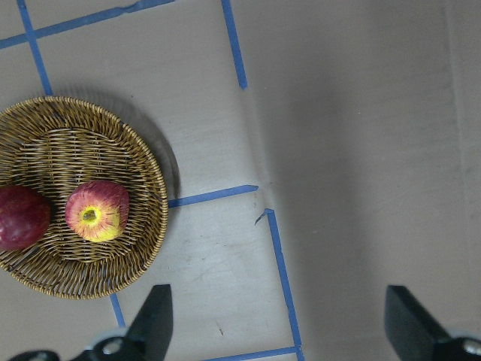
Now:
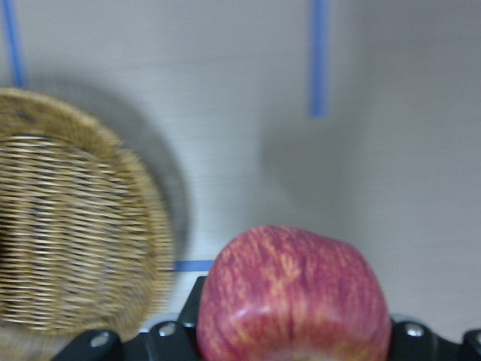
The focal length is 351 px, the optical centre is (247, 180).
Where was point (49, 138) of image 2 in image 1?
[75, 128]
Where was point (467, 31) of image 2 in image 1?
out of view
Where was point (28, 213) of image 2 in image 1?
[69, 183]
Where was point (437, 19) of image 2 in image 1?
out of view
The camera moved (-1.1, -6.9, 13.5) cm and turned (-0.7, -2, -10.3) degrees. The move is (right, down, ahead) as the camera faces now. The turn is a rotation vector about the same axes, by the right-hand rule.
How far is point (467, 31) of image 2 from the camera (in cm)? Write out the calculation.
Match in image 1: out of view, so can't triangulate
Depth by eye ≈ 26.0 cm
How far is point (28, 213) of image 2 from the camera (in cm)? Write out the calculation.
Match in image 1: (69, 183)
Lens distortion: small
Without the rotation = (69, 183) rotated by (0.7, 2, 10.3) degrees = (87, 148)
Shift in y = 148 - 213 = -65 px
Pixels from centre = 148 - 180 = -32 px
Depth = (focal length * move down - pixels from centre * move ahead) / shift = (351 * (-6.9) - (-32) * 13.5) / (-65) = (-2421.9 - (-432)) / (-65) = -1989.9 / (-65) = 30.6 cm
